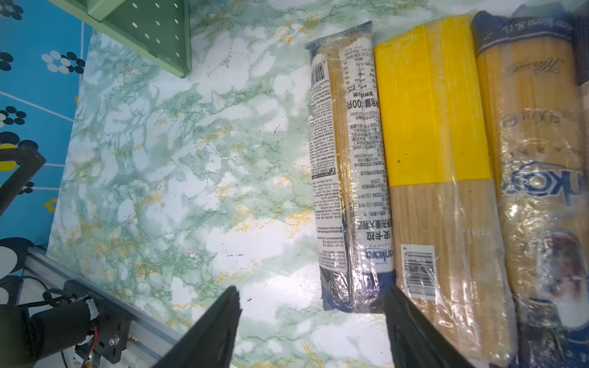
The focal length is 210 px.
Before approaching the white printed label seen at column 322, row 137, the arm must first move 15 millimetres to the right and 31 millimetres up.
For the fingertips to be even with the white printed label seen at column 322, row 137, the arm must advance 142 millimetres.
